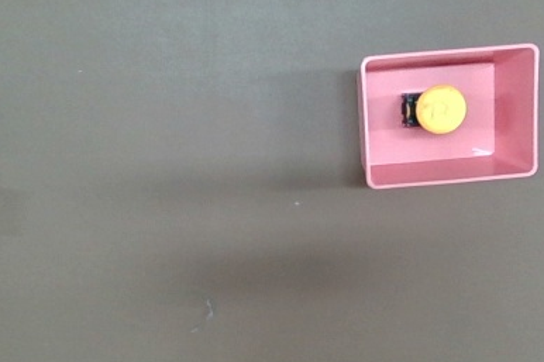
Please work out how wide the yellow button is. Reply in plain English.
Best guess: 3.9 cm.

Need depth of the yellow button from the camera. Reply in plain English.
The camera is 43.0 cm from the yellow button.

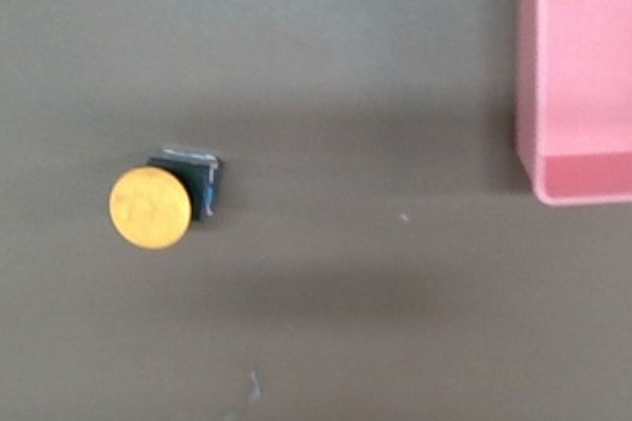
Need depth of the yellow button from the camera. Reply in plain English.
The camera is 36.0 cm from the yellow button.

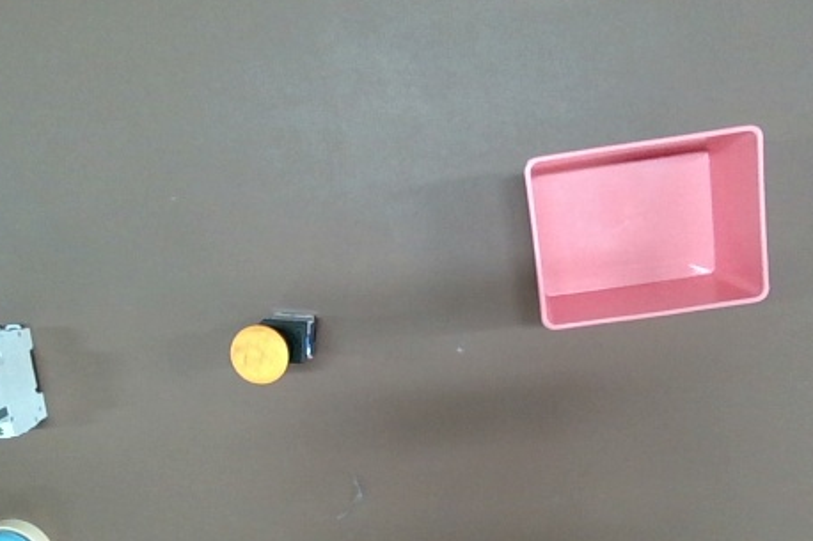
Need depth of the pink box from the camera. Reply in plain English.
The camera is 49.1 cm from the pink box.

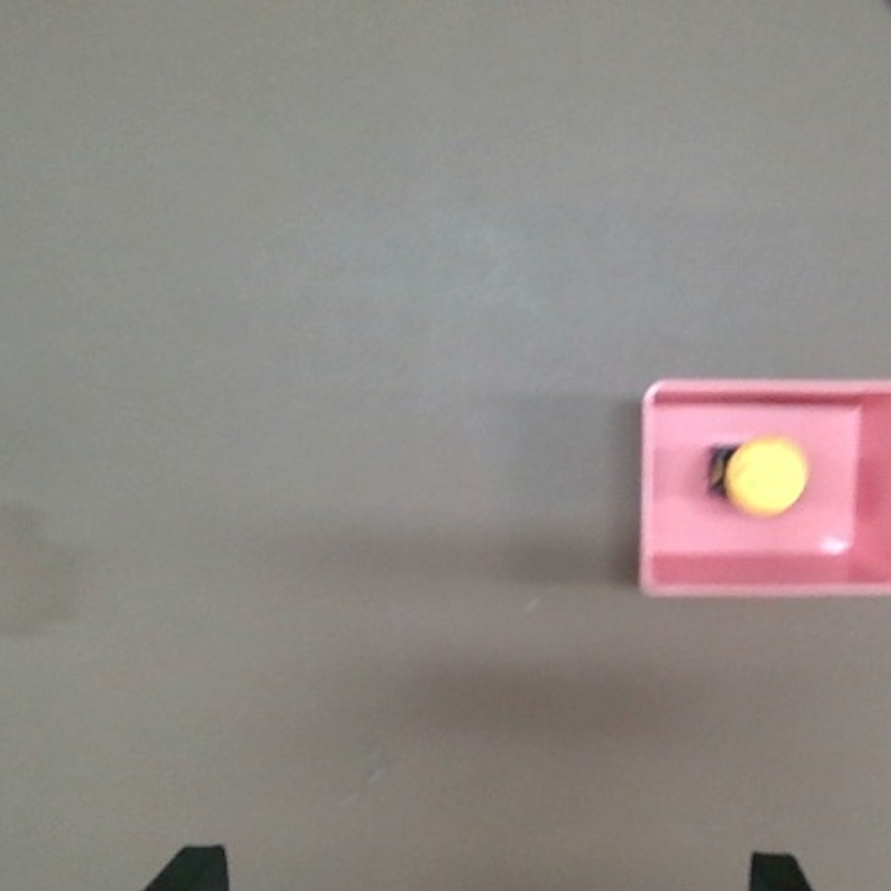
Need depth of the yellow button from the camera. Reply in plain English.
The camera is 44.0 cm from the yellow button.

